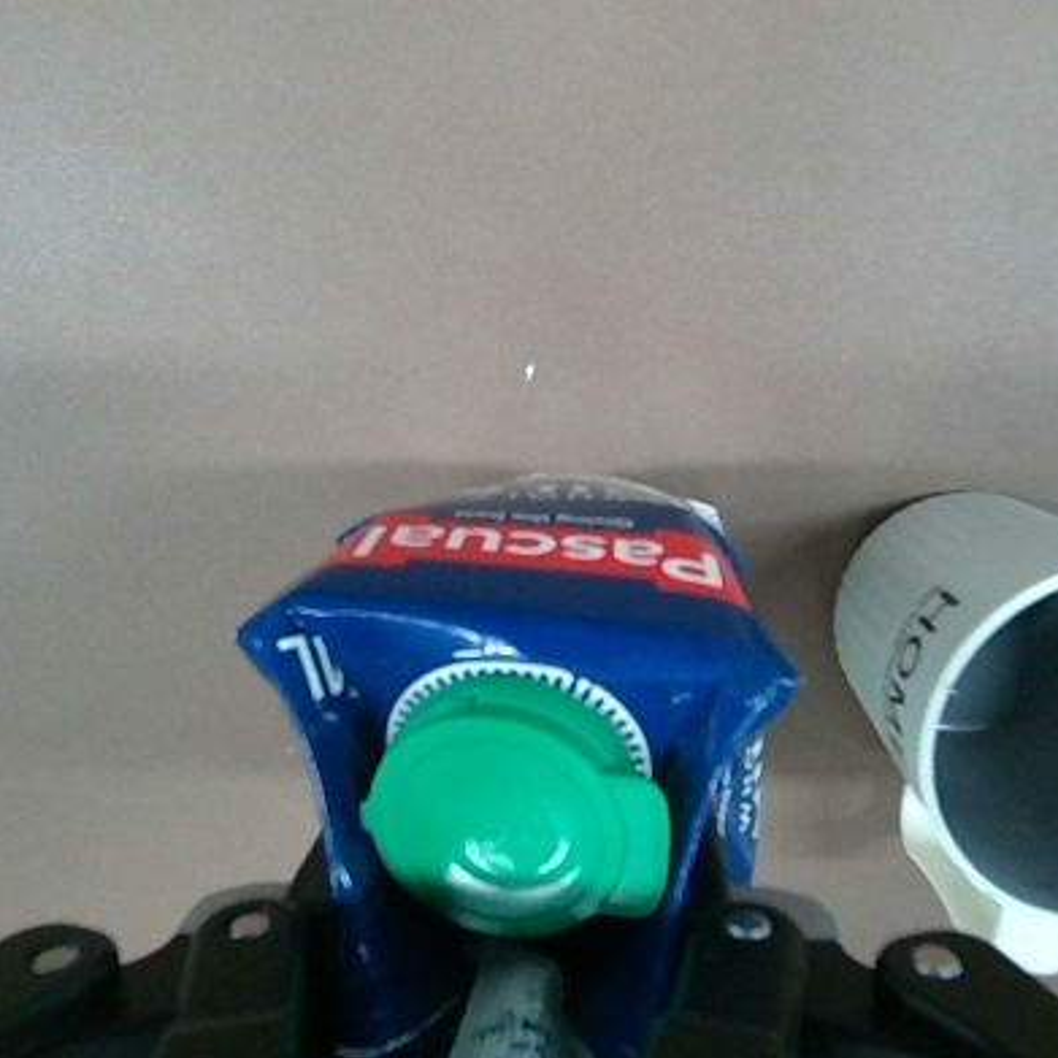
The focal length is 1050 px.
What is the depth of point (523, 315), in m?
0.297
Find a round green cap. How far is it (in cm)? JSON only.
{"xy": [512, 813], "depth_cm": 11.1}
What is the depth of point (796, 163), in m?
0.289
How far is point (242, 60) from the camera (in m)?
0.285
